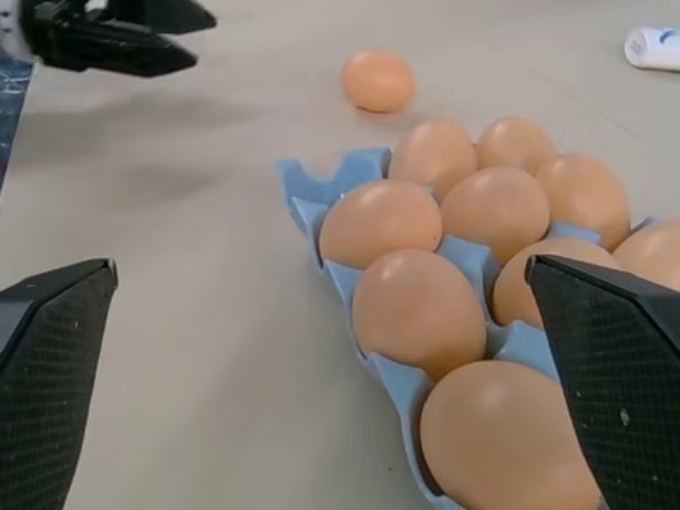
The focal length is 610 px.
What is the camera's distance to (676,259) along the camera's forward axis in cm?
23.3

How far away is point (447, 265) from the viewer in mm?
210

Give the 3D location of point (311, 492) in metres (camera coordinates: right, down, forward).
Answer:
(-0.009, 0.071, 0.186)

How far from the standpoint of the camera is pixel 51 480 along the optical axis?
7.3 cm

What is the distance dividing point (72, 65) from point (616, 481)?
13.92 inches

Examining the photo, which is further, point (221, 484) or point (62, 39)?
point (62, 39)

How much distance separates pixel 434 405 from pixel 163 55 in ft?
0.835

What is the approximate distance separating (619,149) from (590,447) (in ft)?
1.193

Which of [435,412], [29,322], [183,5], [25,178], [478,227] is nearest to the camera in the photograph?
[29,322]

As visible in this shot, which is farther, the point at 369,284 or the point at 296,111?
the point at 296,111

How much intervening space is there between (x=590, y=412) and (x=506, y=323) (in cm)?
13.2

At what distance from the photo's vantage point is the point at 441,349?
197mm

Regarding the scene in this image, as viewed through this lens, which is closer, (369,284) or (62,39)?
(369,284)

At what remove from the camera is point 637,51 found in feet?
1.801

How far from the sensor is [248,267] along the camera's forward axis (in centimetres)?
27.2

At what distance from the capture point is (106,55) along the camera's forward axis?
333 millimetres

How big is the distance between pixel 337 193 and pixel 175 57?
13.0 cm

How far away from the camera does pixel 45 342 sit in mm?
72

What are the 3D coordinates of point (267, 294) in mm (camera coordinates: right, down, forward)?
(-31, 16, 257)

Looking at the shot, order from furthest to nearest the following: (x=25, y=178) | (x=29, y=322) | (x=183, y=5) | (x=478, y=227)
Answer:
(x=183, y=5), (x=25, y=178), (x=478, y=227), (x=29, y=322)

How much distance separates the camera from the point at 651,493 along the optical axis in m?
0.074

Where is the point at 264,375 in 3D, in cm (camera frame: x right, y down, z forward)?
(-2.8, 4.3, 22.1)

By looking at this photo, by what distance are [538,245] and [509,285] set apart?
0.062ft
